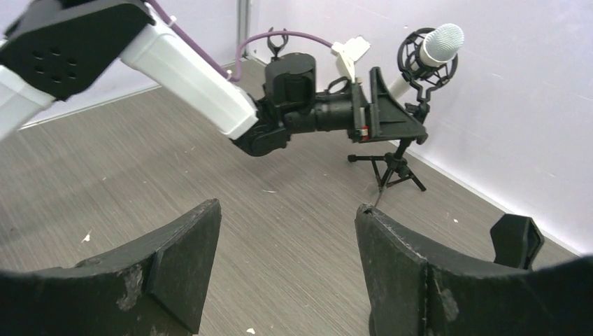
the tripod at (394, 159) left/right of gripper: right
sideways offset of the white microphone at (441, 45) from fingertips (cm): right: 20.9
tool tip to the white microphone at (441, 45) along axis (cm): 31.7
